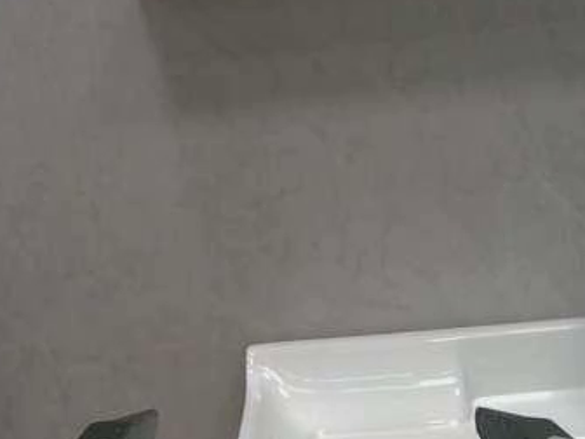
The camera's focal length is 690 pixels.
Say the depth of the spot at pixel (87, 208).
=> Somewhere near 27.0 inches.
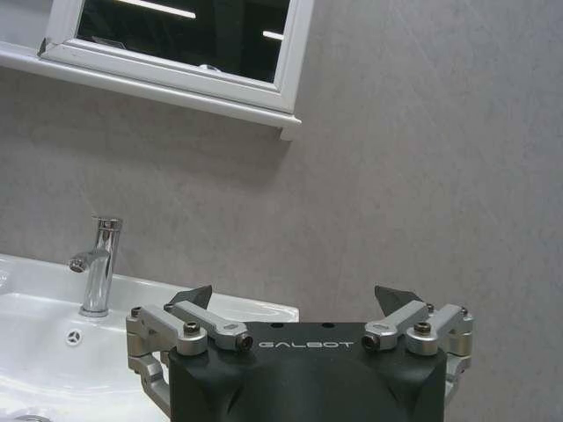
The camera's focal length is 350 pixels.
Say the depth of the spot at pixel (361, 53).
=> Somewhere near 31.3 inches.
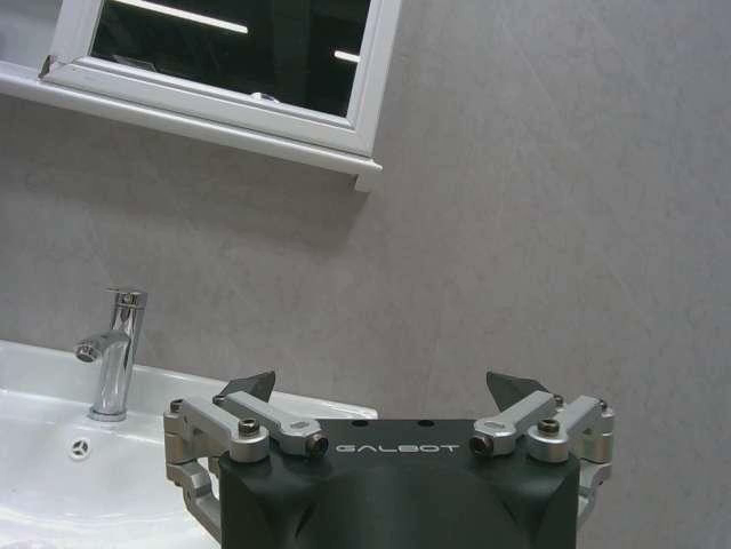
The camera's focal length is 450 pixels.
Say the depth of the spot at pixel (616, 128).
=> Somewhere near 32.8 inches.
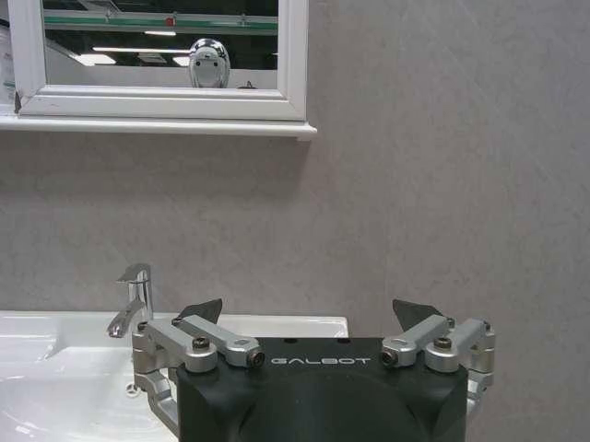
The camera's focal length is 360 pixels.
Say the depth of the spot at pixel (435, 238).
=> Somewhere near 29.3 inches.
